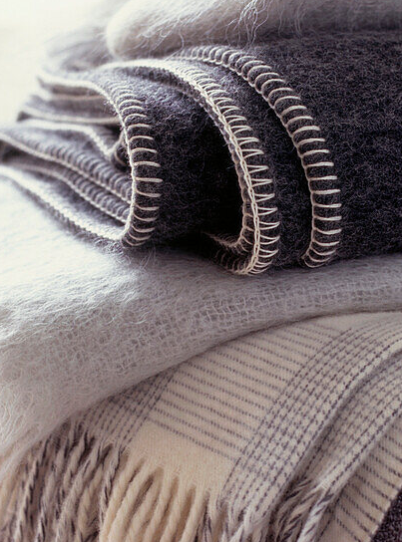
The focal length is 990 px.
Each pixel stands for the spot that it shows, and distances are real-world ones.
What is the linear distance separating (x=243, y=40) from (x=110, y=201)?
104 millimetres

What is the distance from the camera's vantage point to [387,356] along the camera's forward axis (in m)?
0.39

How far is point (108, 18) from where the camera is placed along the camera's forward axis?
583 mm

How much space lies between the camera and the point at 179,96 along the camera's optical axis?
0.41 meters

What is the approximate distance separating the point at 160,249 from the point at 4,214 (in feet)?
0.36

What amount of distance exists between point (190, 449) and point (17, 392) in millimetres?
69

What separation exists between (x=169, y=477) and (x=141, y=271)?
87 mm

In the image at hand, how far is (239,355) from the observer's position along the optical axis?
1.34 ft

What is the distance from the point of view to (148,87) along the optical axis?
0.42 m

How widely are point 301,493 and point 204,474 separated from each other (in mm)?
37

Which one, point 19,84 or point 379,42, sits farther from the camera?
point 19,84

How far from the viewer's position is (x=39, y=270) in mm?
423

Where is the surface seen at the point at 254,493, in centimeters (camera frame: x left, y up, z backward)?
(-2, -8, -36)

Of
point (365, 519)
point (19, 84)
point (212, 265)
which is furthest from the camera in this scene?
point (19, 84)

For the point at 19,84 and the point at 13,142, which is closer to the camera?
the point at 13,142

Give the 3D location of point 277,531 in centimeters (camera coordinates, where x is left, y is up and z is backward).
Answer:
(-3, -9, -36)

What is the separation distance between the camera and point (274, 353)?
40 centimetres

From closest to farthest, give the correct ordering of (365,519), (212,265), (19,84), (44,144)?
(365,519) → (212,265) → (44,144) → (19,84)

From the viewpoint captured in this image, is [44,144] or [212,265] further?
[44,144]

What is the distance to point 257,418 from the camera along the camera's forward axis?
0.38 metres

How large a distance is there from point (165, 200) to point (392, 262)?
0.12m

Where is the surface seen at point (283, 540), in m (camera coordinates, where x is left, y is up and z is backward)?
(-0.03, -0.10, -0.36)

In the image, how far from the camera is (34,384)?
0.38m
